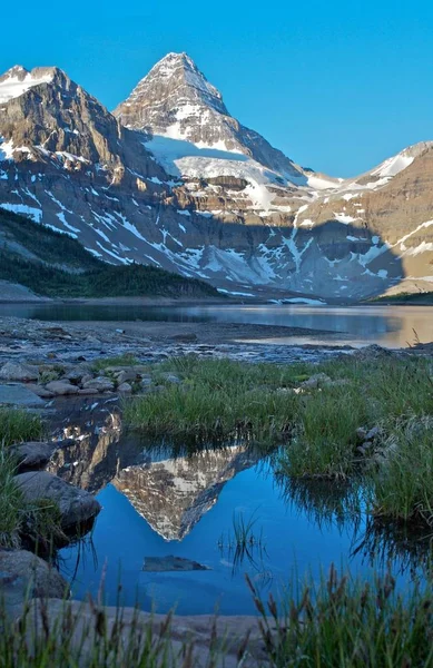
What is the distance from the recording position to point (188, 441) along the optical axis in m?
8.88

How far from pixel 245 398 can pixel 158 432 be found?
1.63 metres

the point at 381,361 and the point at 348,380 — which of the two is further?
the point at 381,361

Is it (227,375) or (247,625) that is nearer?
(247,625)

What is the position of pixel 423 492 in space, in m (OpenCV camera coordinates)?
(1.77, 1.36, 5.22)

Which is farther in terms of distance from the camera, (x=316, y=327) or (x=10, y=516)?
(x=316, y=327)

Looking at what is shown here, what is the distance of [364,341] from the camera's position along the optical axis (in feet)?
121

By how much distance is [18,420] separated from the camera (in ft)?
27.2

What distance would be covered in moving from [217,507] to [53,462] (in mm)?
2500

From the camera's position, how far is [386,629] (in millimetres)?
2467

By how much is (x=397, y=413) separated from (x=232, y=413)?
8.52 feet

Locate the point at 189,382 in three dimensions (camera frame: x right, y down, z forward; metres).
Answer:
(-0.49, 0.89, 11.21)

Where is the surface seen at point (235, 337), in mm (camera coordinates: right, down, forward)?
(1152, 237, 37094)

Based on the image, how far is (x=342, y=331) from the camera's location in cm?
4638

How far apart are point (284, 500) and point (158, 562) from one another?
208cm

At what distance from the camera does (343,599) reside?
8.38 feet

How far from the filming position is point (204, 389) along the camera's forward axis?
10.3 m

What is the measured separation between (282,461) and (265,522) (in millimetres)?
1512

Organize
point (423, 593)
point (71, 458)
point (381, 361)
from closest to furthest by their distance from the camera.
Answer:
point (423, 593) < point (71, 458) < point (381, 361)

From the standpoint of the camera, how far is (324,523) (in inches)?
220

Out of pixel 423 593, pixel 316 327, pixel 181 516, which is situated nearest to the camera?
pixel 423 593

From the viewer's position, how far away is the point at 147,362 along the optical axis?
764 inches

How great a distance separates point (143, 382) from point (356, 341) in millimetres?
25096
